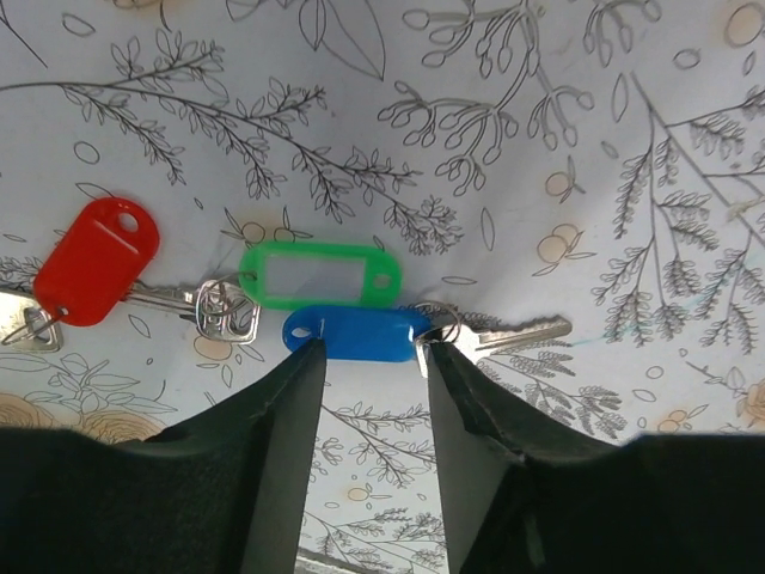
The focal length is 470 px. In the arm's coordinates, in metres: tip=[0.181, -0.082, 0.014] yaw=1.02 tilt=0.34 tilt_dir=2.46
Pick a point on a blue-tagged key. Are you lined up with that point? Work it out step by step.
Blue-tagged key: pixel (356, 334)
Going straight down, the gripper lands at: (373, 346)
Error right in the image ≈ -0.005 m
Error up in the image ≈ 0.005 m
Image right, in the arm's axes = (cos(yaw), sin(yaw)) = (cos(1.02), sin(1.02)) = (0.523, 0.852)
Image up, in the arm's axes = (-sin(yaw), cos(yaw)) = (-0.852, 0.523)
Move = error right · image right + error up · image up = -0.005 · (0.523, 0.852) + 0.005 · (-0.852, 0.523) = (-0.007, -0.002) m
New position = tip + move = (0.181, -0.082) + (-0.007, -0.002) = (0.174, -0.084) m
Distance to move = √((-0.007)² + (-0.002)²) = 0.007 m
Lined up (within 0.02 m)? 0.007 < 0.02, so yes
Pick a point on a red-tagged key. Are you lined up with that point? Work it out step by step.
Red-tagged key: pixel (110, 242)
Going straight down, the gripper lands at: (373, 346)
Error right in the image ≈ -0.076 m
Error up in the image ≈ 0.036 m
Image right, in the arm's axes = (cos(yaw), sin(yaw)) = (cos(1.02), sin(1.02)) = (0.523, 0.852)
Image up, in the arm's axes = (-sin(yaw), cos(yaw)) = (-0.852, 0.523)
Move = error right · image right + error up · image up = -0.076 · (0.523, 0.852) + 0.036 · (-0.852, 0.523) = (-0.070, -0.046) m
New position = tip + move = (0.181, -0.082) + (-0.070, -0.046) = (0.111, -0.128) m
Distance to move = √((-0.070)² + (-0.046)²) = 0.084 m
Lined up (within 0.02 m)? 0.084 ≥ 0.02, so no
